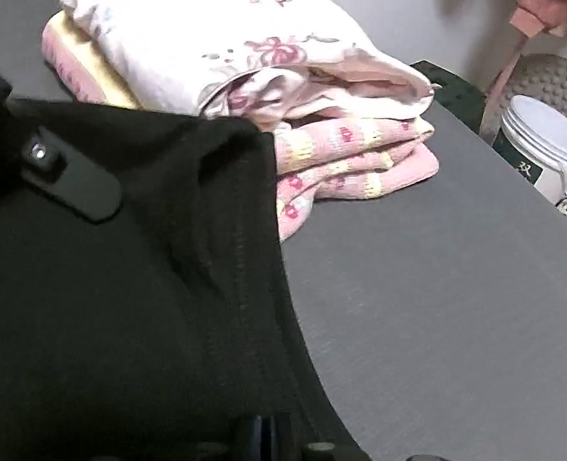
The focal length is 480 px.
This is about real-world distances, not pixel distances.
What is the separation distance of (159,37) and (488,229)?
217 mm

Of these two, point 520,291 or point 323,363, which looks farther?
point 520,291

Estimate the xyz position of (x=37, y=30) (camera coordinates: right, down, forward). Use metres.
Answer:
(-0.223, -0.195, 0.383)

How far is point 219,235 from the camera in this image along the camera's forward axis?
0.577ft

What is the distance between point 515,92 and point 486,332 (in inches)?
52.85

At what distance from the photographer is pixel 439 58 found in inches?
51.95

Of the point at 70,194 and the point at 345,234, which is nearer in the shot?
the point at 70,194

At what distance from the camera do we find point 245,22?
23.2 cm

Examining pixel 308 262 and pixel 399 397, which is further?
pixel 308 262

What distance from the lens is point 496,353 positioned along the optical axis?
0.213 m

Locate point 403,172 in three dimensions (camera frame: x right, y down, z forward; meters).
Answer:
(0.073, -0.037, 0.292)

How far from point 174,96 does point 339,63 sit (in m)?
0.086

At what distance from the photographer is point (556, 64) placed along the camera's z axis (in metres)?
1.199

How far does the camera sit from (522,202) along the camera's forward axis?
0.312 metres

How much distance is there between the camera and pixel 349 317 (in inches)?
8.36

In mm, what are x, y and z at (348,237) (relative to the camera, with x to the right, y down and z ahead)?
(33, 3, 250)

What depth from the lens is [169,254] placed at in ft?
0.555

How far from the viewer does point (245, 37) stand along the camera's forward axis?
21.9 cm

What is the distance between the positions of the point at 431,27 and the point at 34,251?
4.253 feet

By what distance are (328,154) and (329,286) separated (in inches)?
2.85

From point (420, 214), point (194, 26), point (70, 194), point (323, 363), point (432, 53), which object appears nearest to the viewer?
point (70, 194)

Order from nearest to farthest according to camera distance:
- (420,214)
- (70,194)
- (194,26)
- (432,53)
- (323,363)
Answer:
1. (70,194)
2. (323,363)
3. (194,26)
4. (420,214)
5. (432,53)

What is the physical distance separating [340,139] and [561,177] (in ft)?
3.165
